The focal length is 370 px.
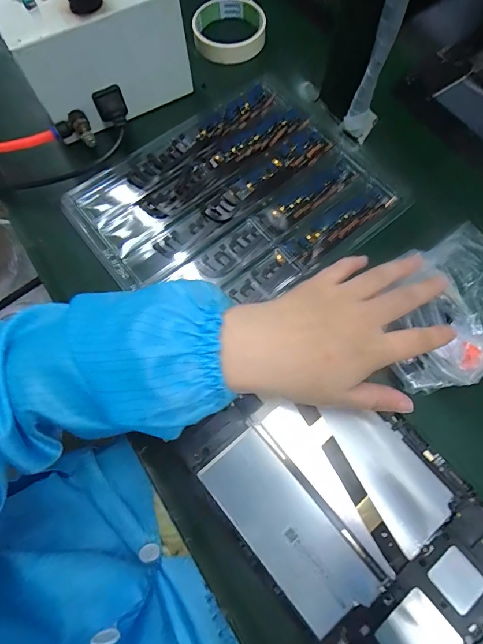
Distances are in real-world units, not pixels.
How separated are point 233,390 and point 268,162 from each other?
0.27 m

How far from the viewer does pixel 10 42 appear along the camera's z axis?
30.9 centimetres

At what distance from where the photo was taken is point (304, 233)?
0.36 meters

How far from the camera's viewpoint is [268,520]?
0.27 m

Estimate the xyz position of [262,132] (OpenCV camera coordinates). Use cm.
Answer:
(2.3, -20.3, 39.4)

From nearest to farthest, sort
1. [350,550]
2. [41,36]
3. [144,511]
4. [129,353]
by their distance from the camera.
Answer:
[129,353] < [350,550] < [41,36] < [144,511]

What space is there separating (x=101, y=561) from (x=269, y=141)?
43.2cm

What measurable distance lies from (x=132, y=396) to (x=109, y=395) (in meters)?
0.01

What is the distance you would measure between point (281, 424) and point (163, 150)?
0.30 metres

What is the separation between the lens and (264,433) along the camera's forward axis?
0.28m

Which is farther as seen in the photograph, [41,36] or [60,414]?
[41,36]

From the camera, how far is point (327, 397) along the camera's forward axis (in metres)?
0.23

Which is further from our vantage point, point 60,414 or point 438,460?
point 438,460

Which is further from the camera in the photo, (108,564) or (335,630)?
(108,564)

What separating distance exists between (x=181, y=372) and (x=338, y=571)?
0.594 feet

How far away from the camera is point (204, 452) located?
0.28m

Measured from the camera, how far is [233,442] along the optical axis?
0.919ft

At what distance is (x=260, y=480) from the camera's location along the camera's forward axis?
275mm

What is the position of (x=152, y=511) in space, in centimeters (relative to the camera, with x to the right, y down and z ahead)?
(-9.4, 20.1, 39.6)

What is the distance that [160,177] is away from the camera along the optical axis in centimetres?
37.1

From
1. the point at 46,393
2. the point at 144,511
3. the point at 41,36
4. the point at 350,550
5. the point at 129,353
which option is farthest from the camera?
the point at 144,511

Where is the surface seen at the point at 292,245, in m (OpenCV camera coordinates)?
(0.049, -0.074, 0.355)

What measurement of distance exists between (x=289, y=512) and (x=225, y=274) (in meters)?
0.20
